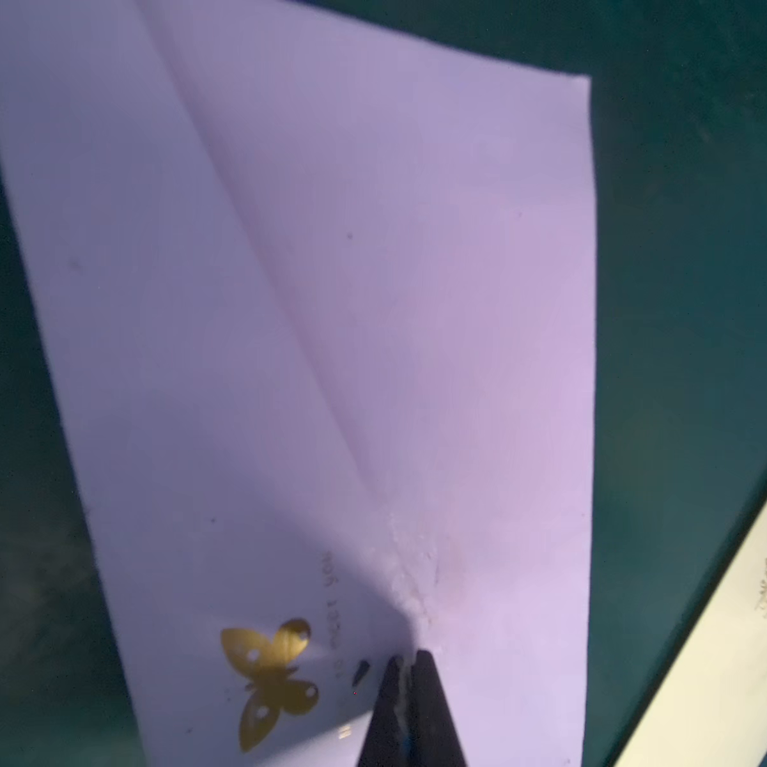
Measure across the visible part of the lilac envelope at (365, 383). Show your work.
Actual span ~ 12.0 cm
Opposite edges: (53, 383), (593, 383)
Span in the image = 593 - 53 = 540 px
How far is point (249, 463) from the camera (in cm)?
8.8
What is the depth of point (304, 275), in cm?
8.3
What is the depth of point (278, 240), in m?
0.080
